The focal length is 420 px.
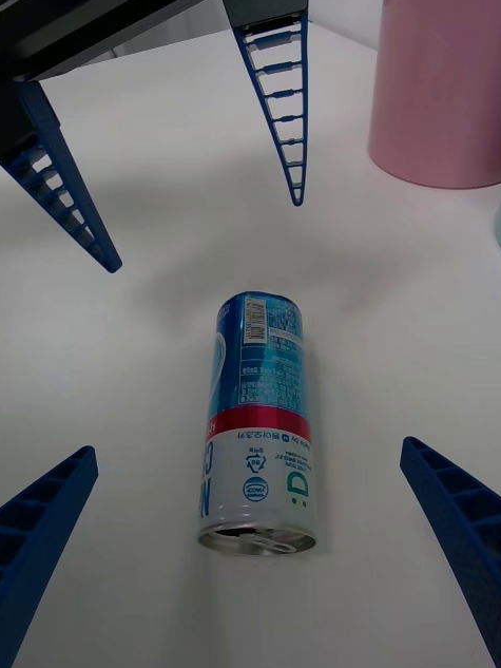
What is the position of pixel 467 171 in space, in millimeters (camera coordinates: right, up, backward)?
(188, 141, -359)

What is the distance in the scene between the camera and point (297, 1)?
0.154 m

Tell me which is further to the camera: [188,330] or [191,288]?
[191,288]

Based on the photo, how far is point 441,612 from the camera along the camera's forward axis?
17.6cm

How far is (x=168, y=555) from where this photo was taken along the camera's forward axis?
200mm

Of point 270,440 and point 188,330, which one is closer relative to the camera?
point 270,440

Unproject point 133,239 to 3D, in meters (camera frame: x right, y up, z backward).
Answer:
(-0.104, 0.084, -0.367)

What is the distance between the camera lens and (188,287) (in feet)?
1.052

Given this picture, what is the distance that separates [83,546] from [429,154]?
387mm

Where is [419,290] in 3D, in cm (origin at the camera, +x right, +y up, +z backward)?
(12.1, 3.1, -29.8)

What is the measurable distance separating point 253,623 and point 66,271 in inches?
11.41

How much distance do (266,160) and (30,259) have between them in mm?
251

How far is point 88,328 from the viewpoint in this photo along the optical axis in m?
0.302

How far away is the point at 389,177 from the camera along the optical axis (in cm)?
39.3

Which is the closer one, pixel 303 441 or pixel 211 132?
pixel 303 441

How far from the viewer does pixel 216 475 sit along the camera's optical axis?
179 mm

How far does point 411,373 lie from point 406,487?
72mm

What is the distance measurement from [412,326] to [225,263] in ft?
0.494

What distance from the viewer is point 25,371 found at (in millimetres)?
281

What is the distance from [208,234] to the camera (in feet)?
1.185

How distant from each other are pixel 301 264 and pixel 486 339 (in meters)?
0.140

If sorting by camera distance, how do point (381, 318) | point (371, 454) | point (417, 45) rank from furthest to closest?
point (417, 45), point (381, 318), point (371, 454)

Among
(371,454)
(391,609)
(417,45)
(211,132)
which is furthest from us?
(211,132)
